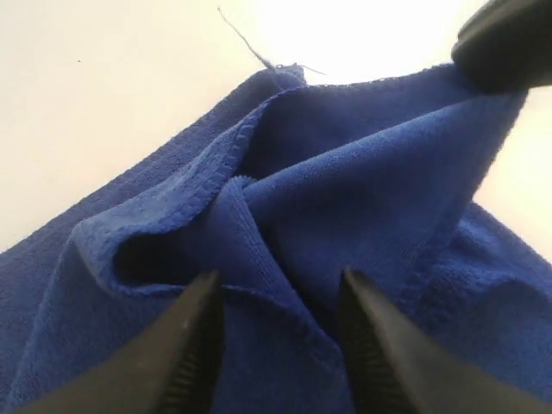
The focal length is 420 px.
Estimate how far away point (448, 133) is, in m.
0.14
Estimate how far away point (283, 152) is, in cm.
17.7
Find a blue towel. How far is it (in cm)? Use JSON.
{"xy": [297, 183], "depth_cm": 15.0}
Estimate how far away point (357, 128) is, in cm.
16.9
